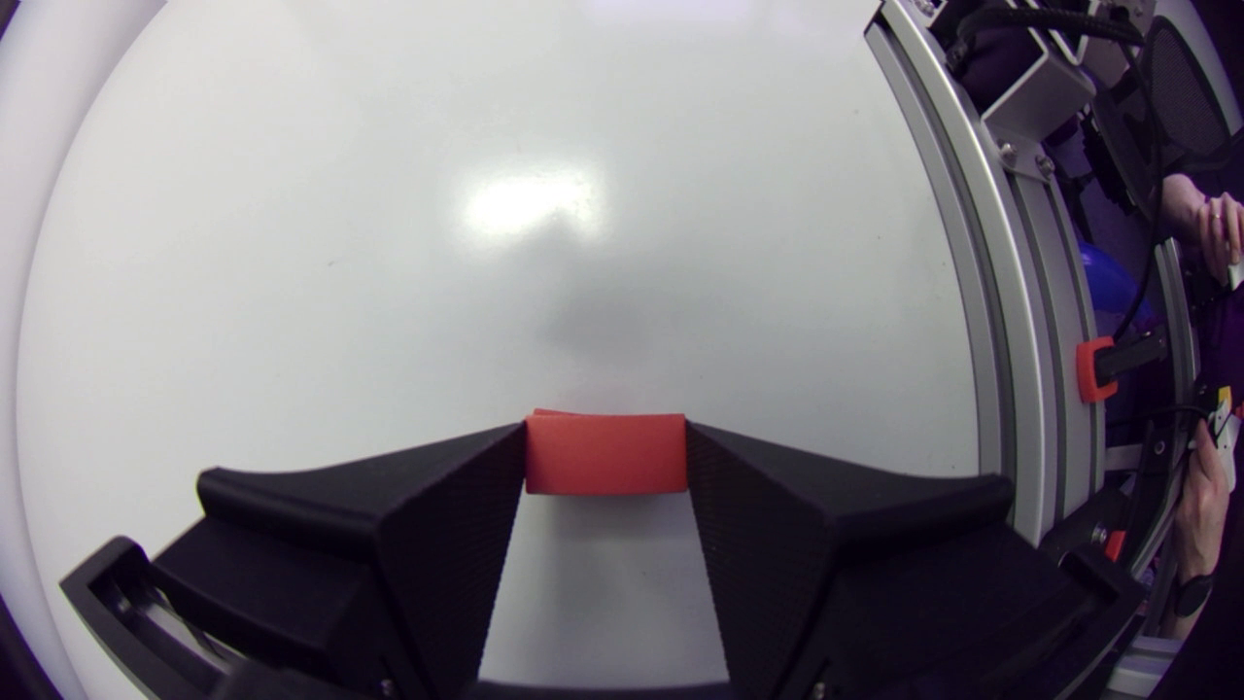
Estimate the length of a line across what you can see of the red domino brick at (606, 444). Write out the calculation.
Physical size ~ 2.7 cm
Opposite edges: (606, 414), (606, 495)
Size in pixels = 495 - 414 = 81 px
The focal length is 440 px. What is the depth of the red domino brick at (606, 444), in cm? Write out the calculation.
Distance = focal length * physical size / size in pixels = 440 * 2.7 / 81 = 14.7 cm
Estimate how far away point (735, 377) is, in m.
0.143
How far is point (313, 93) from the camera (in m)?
0.173
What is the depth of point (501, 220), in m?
0.155
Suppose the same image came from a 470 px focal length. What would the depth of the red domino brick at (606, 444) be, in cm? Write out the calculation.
Distance = focal length * physical size / size in pixels = 470 * 2.7 / 81 = 15.7 cm
